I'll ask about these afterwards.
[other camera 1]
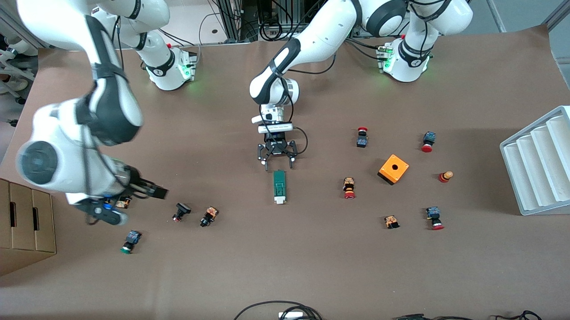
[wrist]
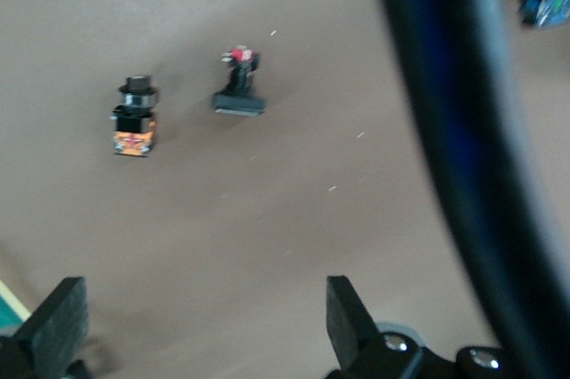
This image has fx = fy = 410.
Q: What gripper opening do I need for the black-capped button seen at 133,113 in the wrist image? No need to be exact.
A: around 42 millimetres
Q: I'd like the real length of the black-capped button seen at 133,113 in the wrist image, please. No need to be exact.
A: around 78 millimetres
